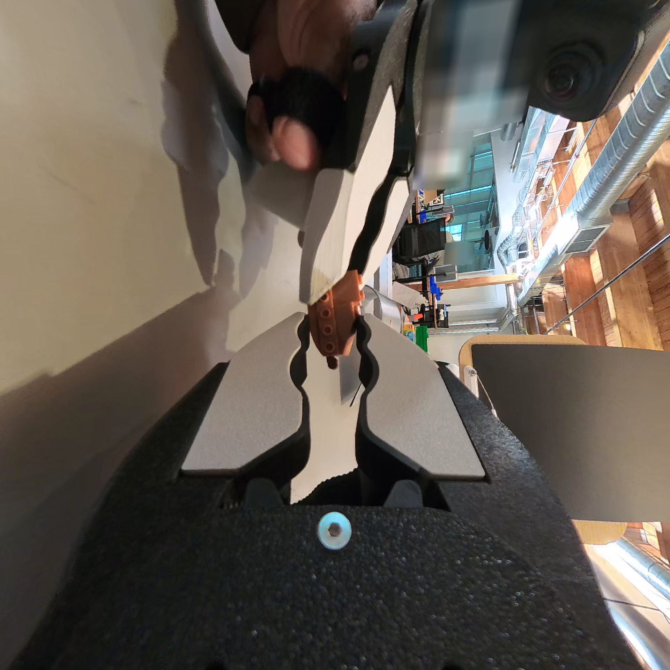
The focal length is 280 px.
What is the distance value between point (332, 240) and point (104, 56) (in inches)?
4.32

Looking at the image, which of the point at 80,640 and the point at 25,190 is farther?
the point at 25,190

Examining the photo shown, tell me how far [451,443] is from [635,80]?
0.541 ft

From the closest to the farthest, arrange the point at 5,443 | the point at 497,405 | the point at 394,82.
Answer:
the point at 5,443
the point at 394,82
the point at 497,405

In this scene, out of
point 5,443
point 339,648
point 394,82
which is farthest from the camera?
point 394,82

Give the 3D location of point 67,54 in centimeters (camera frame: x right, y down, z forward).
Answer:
(-9.1, -9.6, 9.6)

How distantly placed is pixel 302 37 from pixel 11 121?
11.4cm

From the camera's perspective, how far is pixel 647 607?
2933mm

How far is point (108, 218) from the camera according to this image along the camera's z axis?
0.345ft

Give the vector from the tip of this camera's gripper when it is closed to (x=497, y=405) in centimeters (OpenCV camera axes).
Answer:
(29.1, 13.5, 36.0)

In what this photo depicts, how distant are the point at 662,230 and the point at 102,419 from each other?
5000mm

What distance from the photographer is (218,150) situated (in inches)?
6.34

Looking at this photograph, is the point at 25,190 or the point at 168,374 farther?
the point at 168,374

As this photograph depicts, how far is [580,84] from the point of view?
0.392ft

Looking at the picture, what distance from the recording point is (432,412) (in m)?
0.078

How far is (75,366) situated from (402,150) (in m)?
0.177

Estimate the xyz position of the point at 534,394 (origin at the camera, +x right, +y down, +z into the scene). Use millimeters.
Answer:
(358, 107, 504)

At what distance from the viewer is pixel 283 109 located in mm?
118

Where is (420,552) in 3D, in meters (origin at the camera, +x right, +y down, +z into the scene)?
(0.014, 0.037, 0.047)

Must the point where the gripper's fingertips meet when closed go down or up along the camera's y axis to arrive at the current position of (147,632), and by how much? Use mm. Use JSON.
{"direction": "down", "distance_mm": 50}

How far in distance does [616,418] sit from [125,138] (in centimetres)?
72.6

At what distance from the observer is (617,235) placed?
373.3 centimetres

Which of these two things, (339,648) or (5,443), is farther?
(5,443)

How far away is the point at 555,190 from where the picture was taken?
15.946 feet

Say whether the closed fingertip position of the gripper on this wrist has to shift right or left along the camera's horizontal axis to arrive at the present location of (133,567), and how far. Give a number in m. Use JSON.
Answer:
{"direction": "left", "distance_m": 0.031}

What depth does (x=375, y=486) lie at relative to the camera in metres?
0.128

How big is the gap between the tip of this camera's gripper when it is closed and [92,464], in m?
0.109
